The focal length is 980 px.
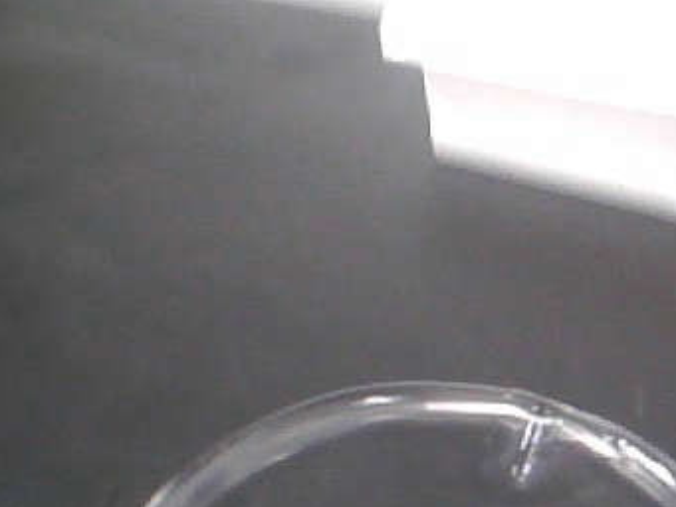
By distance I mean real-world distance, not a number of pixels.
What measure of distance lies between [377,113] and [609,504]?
1.560 ft

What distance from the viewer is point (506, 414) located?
108mm

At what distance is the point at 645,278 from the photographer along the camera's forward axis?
371mm

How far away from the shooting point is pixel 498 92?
416mm

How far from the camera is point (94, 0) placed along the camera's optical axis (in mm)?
824

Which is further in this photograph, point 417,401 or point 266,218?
point 266,218

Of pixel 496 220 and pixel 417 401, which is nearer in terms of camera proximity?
pixel 417 401

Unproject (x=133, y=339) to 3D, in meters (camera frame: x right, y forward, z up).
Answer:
(-0.071, 0.349, -0.030)

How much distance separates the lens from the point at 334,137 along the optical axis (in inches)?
20.78

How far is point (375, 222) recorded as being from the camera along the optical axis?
0.428m

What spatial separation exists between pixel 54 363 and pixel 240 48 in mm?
393

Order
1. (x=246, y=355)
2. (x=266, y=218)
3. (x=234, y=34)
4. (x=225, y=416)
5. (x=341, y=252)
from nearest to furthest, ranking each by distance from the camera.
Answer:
(x=225, y=416)
(x=246, y=355)
(x=341, y=252)
(x=266, y=218)
(x=234, y=34)

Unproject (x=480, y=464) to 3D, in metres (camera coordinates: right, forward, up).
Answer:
(0.016, 0.108, -0.024)

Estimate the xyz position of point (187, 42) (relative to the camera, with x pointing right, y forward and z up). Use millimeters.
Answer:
(-105, 711, 148)

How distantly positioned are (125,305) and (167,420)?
0.077 m

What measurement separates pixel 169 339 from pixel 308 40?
1.298 ft

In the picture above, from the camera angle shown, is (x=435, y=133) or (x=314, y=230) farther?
(x=435, y=133)

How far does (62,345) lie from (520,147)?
0.684 feet

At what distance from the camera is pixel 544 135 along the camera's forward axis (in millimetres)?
416

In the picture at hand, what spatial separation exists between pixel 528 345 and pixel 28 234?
0.222 meters

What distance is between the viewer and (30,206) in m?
0.457

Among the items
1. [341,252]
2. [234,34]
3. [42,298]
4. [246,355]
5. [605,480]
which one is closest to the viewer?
[605,480]

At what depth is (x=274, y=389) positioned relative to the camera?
0.318 metres
